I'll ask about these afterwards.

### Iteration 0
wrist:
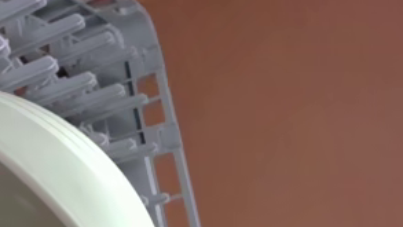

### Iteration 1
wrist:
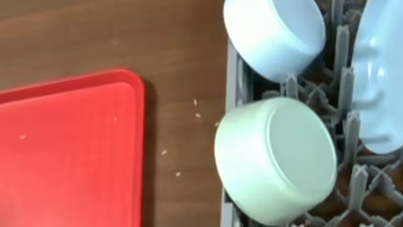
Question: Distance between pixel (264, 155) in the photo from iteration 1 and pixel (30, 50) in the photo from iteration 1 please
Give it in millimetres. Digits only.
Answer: 484

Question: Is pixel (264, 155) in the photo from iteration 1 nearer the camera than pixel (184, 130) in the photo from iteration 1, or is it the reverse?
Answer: pixel (264, 155) in the photo from iteration 1

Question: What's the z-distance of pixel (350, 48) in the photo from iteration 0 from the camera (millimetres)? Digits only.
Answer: 585

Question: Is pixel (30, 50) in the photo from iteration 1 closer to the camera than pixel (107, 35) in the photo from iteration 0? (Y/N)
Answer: N

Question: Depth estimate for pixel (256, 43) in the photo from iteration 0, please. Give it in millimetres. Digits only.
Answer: 618

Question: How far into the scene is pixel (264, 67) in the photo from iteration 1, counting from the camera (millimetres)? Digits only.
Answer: 469

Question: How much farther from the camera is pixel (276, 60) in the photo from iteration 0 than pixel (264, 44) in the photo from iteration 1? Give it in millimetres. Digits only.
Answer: 149

